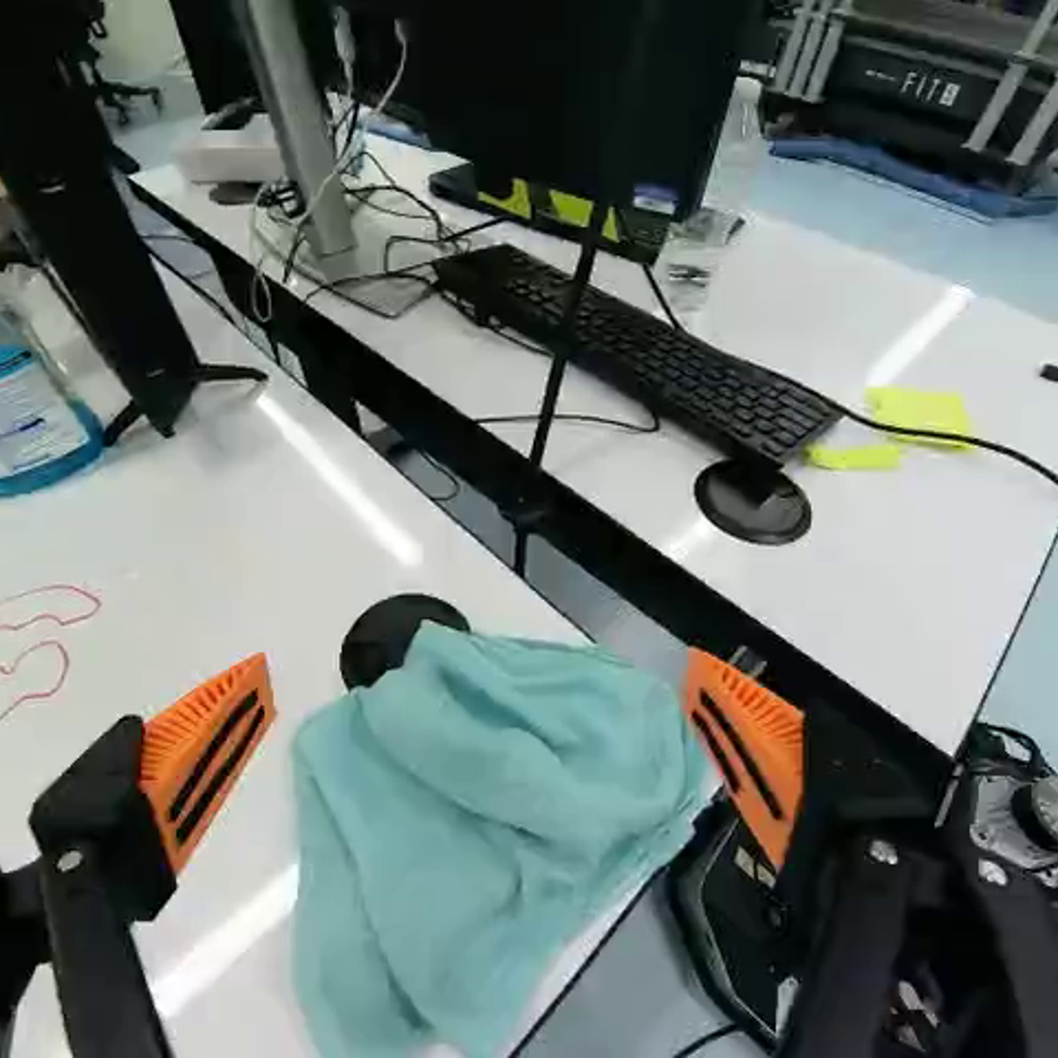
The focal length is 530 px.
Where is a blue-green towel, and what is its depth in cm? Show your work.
Pixel: (486, 794)
Edge pixels: (300, 840), (684, 840)
Size in the image = 684 - 300 = 384 px
True size ~ 19.9 cm
Distance = focal length * true size / size in the image = 530 * 19.9 / 384 = 27.5 cm
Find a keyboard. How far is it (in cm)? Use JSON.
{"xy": [746, 408], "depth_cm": 45.0}
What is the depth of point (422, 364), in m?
0.532
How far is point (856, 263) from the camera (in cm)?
65.7
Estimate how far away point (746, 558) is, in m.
0.390
